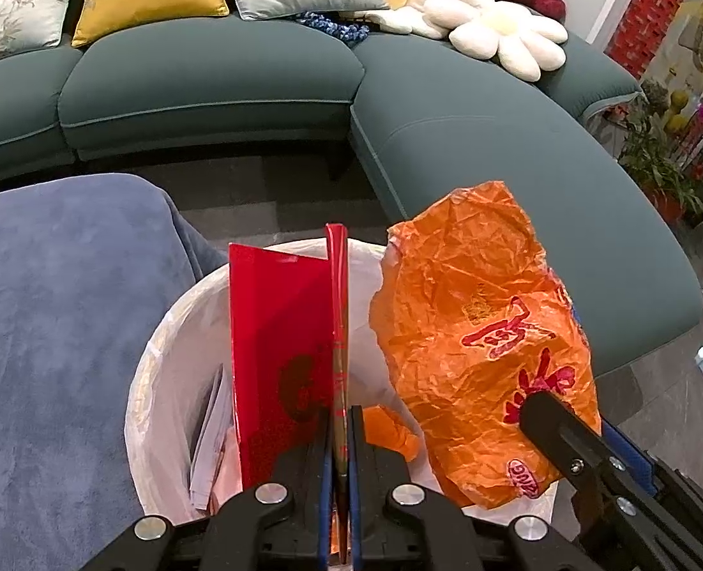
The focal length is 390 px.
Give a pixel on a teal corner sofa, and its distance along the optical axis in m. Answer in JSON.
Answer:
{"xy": [211, 71], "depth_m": 0.714}

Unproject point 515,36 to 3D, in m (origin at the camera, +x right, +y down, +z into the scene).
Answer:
(0.553, -0.848, 1.049)

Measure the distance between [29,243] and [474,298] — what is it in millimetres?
407

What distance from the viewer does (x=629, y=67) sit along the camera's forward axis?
1252 mm

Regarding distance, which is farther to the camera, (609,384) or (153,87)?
(609,384)

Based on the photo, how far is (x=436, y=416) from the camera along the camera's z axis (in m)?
0.137

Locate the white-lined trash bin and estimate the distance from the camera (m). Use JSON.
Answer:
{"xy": [161, 347], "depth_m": 0.181}

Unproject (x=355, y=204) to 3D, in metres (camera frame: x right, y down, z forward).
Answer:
(0.011, -0.232, 1.102)

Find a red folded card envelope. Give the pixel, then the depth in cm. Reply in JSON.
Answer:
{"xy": [285, 372], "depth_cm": 10.8}

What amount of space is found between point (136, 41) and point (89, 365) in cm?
84.1

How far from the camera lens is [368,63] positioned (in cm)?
85.6

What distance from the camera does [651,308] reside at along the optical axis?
1.883 feet

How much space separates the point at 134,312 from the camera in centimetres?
28.9

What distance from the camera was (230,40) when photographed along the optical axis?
753 millimetres

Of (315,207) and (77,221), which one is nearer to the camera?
(77,221)

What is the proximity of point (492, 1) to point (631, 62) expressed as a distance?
76.1cm

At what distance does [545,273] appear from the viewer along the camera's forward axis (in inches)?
6.23

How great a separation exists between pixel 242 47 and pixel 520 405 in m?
0.904

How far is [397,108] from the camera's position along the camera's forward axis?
736mm

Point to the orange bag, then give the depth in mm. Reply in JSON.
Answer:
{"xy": [479, 334], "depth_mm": 145}

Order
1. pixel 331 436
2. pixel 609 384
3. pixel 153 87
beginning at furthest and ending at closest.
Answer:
pixel 609 384 > pixel 153 87 > pixel 331 436
